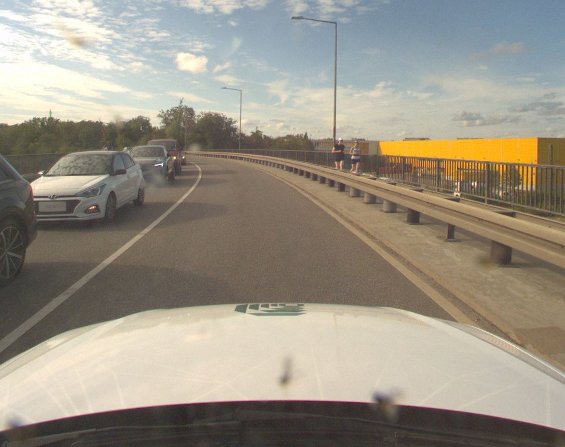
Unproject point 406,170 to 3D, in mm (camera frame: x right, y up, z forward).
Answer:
(4226, 1794, 14766)

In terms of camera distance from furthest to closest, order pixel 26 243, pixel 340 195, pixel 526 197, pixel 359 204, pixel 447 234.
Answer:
pixel 340 195 → pixel 359 204 → pixel 526 197 → pixel 447 234 → pixel 26 243

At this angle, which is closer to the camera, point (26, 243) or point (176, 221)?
point (26, 243)

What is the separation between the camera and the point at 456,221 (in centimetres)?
552

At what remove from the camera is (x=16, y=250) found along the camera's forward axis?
5093mm

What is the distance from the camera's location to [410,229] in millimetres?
7124

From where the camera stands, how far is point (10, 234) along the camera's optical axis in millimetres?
4938

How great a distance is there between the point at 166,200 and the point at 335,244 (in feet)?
22.5

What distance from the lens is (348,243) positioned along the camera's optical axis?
22.0ft

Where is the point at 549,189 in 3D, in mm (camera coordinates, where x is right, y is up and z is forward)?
(4982, 641, 8211)

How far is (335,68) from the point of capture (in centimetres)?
2358

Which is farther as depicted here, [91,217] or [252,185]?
[252,185]

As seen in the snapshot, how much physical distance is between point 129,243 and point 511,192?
7870 millimetres

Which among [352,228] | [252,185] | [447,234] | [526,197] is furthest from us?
[252,185]

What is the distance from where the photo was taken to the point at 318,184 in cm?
1522

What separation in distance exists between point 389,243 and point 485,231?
1733 mm

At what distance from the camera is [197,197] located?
12603 mm

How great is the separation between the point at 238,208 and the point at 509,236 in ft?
22.4

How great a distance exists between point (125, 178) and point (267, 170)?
15.3m

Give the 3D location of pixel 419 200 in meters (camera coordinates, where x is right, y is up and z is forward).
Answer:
(2.13, 0.35, 6.79)

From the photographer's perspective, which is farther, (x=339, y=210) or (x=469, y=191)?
(x=469, y=191)

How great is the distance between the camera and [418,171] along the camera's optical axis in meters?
13.9

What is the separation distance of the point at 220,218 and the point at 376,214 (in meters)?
3.23
